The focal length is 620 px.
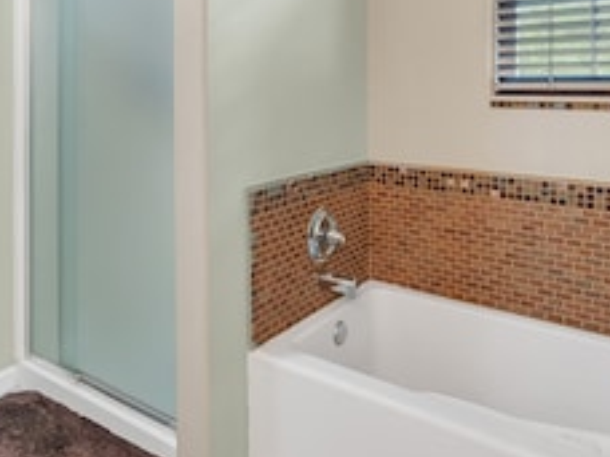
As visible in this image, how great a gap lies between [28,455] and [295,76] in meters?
1.52

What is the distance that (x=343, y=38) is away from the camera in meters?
2.19

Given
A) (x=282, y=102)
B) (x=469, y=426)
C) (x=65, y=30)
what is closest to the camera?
(x=469, y=426)

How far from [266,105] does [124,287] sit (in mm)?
879

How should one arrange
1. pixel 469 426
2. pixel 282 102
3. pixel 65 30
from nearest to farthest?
1. pixel 469 426
2. pixel 282 102
3. pixel 65 30

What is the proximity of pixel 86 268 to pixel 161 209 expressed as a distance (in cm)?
48

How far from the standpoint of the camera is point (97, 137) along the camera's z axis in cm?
220

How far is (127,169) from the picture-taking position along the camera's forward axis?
214 centimetres

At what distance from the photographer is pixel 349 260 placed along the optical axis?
2.33 metres

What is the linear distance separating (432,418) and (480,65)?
1.21m

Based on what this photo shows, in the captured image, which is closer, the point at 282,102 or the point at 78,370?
the point at 282,102

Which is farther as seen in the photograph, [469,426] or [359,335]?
[359,335]

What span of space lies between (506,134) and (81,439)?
70.1 inches

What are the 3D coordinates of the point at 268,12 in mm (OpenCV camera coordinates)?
(-121, -638, 1776)

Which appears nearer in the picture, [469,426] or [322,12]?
[469,426]

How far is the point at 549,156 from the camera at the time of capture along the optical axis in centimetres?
212

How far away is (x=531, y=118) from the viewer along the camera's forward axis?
213cm

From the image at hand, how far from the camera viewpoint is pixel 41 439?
210 cm

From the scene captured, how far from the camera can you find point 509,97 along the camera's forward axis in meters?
2.15

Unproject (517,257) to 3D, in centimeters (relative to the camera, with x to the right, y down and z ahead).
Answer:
(67, 9, 220)

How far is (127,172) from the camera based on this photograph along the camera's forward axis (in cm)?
214

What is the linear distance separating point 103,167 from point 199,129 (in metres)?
0.80

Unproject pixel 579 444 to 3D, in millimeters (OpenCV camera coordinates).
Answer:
(628, 508, 1645)
